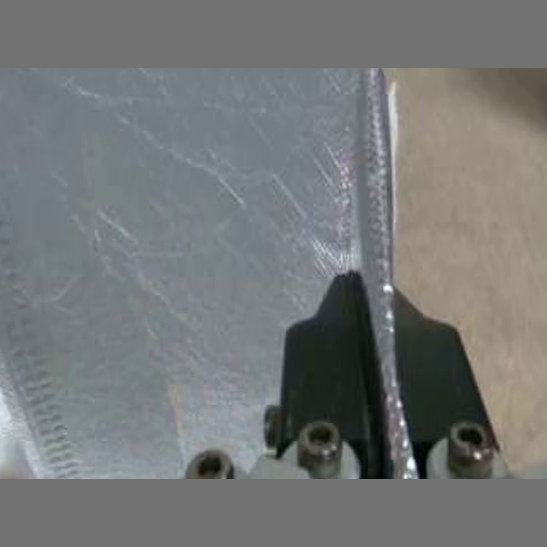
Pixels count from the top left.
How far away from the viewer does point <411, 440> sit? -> 9.7 cm.
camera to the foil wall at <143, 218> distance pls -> 17.2 cm.
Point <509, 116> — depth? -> 72.1 cm.
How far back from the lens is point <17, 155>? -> 16.5 cm.
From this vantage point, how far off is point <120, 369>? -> 18.7 cm.
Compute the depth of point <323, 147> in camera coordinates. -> 15.9 cm.
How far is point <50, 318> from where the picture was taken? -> 18.3 cm.
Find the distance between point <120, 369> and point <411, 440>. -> 11.7 cm.
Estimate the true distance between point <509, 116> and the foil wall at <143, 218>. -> 67.0 cm.
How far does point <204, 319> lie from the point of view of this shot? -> 18.2 cm.
